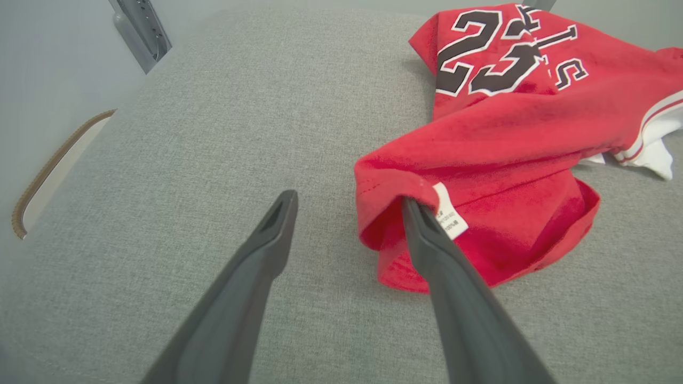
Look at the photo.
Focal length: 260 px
<question>What's the camera's distance to the garment at (507, 149)?</question>
<answer>About 16.0 centimetres</answer>
<question>What's the camera's distance to point (246, 102)?</question>
<answer>About 25.4 centimetres</answer>
<question>What's the camera's distance to point (502, 42)?</question>
<answer>About 20.4 centimetres</answer>
<question>What's the camera's distance to point (143, 165)?</question>
<answer>About 21.8 centimetres</answer>
<question>What's the camera's distance to point (407, 118)?</question>
<answer>About 24.3 centimetres</answer>
<question>What's the camera's distance to point (261, 180)?</question>
<answer>About 20.8 centimetres</answer>
<question>Estimate the distance from the camera to point (365, 87).</question>
<answer>About 26.6 centimetres</answer>
<question>How far from the camera would you say point (223, 168) is?</question>
<answer>About 21.3 centimetres</answer>
